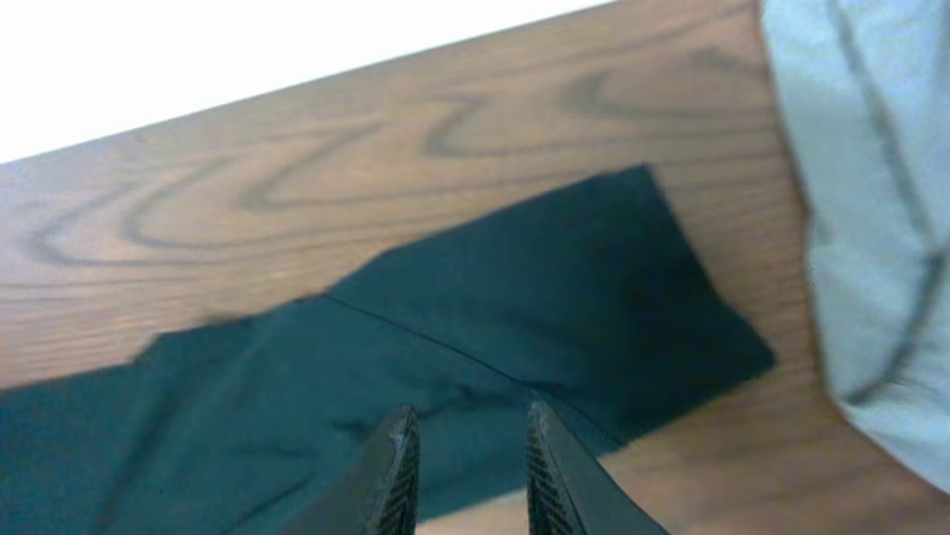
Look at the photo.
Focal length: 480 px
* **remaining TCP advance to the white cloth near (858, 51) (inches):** 7.3
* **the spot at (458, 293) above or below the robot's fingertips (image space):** above
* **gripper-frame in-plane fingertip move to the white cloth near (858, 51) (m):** right by 0.189, up by 0.070
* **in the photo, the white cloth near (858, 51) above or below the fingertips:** above
